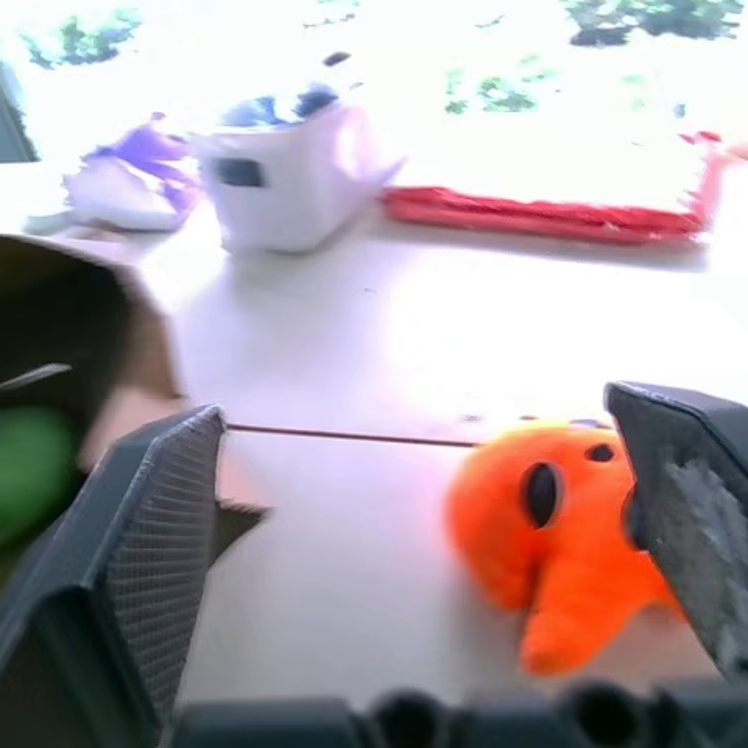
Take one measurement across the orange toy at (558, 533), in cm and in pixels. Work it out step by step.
Real span ≈ 7.0 cm
Edges: (508, 433), (611, 639)
Apparent span = √((611 - 508)² + (639 - 433)²) = 230 px
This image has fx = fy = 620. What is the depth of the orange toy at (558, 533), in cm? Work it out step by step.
Depth = focal length · real span / apparent span = 620 · 7.0 / 230 = 18.9 cm
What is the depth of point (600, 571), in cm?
17.3
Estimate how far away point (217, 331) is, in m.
0.37
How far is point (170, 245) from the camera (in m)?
0.47
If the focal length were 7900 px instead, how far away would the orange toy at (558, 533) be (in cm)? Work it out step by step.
Depth = focal length · real span / apparent span = 7900 · 7.0 / 230 = 240.4 cm
